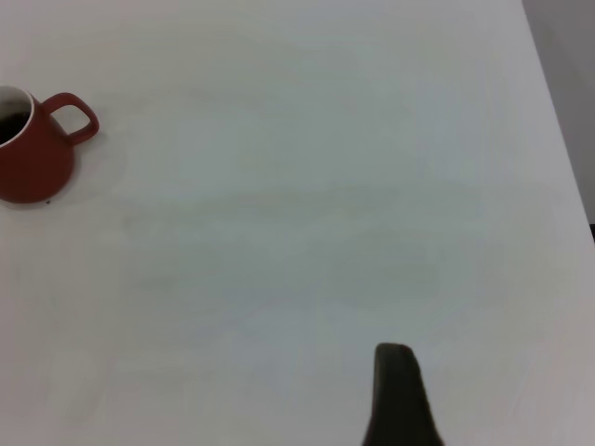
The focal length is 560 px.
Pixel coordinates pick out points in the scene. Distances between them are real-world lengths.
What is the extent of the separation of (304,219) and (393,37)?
0.880 feet

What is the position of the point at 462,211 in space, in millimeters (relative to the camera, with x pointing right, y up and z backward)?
(166, 16, -553)

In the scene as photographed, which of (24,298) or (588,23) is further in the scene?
(588,23)

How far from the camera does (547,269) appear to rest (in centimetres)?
52.1

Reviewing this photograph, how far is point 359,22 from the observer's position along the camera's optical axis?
0.684 metres

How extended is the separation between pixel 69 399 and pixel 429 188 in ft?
1.256

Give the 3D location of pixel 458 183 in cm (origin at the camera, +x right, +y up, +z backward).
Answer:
(16.7, 4.4, -56.9)

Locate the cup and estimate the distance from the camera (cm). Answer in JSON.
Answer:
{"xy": [35, 150], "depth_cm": 52.7}

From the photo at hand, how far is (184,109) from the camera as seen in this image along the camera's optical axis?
2.055 feet

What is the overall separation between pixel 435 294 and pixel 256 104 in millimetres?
284

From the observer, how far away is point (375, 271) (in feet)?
1.721

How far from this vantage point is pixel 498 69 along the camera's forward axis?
0.641 metres

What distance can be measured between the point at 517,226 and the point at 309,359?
0.780 feet

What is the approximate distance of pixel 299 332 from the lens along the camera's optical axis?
0.499 m

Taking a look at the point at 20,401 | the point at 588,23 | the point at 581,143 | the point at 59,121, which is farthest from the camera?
the point at 581,143

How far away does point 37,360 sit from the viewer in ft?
1.621

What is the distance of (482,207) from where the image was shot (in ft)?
1.819

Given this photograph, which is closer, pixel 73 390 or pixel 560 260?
pixel 73 390
